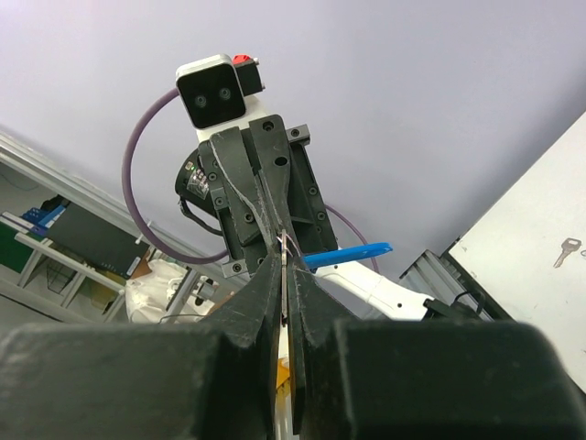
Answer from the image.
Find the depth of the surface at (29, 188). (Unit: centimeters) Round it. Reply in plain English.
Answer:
From the lens, the surface at (29, 188) is about 282 cm away.
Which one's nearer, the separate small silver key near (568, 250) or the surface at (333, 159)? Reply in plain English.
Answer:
In the depth comparison of the separate small silver key near (568, 250) and the surface at (333, 159), the closer one is the separate small silver key near (568, 250).
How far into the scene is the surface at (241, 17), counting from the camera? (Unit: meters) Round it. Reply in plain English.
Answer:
Relative to the camera, the surface at (241, 17) sits at a depth of 0.60 m.
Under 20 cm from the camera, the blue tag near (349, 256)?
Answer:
yes
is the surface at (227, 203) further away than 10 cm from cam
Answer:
yes
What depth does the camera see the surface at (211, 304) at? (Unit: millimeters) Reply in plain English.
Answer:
The distance between the lens and the surface at (211, 304) is 1030 mm.
